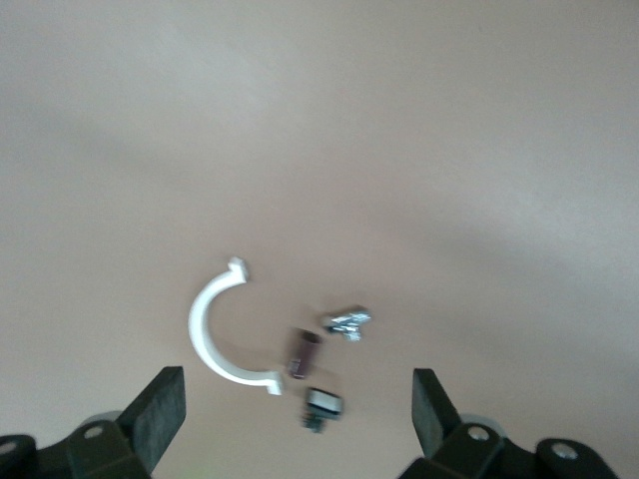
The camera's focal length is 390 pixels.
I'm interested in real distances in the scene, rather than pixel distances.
Pixel column 105, row 120 lies at a distance from pixel column 319, row 461 of about 22.5 in.
In terms of distance to the camera, between pixel column 105, row 120 and pixel column 319, row 461 the larger belongs to pixel column 319, row 461.
From pixel column 536, row 347 to pixel column 432, row 410 it is 19.5 in.
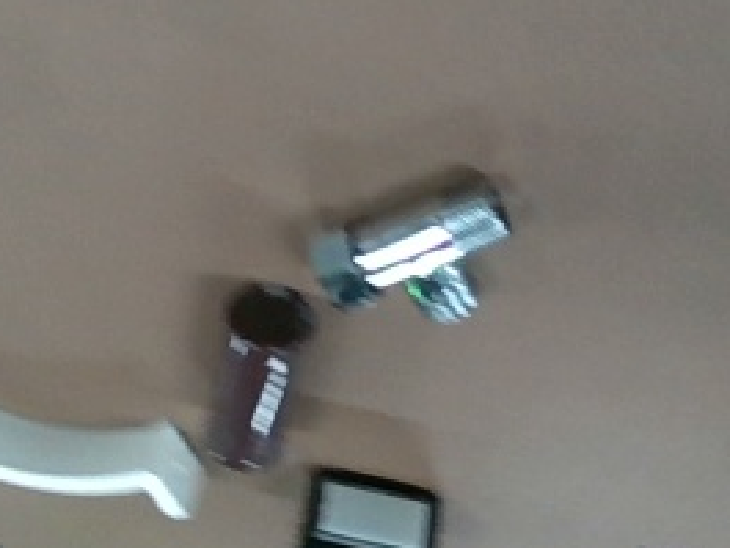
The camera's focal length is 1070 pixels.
Pixel column 643, row 106 lies at a distance from pixel column 645, row 194 of about 1.2 in.
From pixel column 353, row 216 to pixel column 574, row 260 it is 2.8 in.
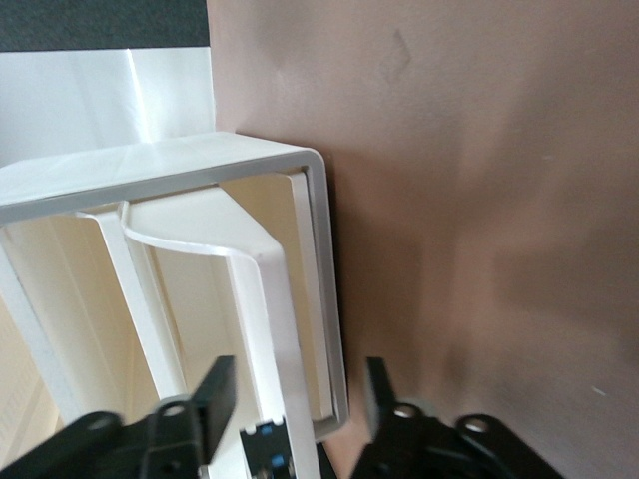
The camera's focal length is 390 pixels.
Pixel column 536, row 32 lies at a distance from pixel column 107, row 353 of about 16.9 in.
From pixel column 107, row 389 to pixel column 71, row 438 it is 12.1 in.
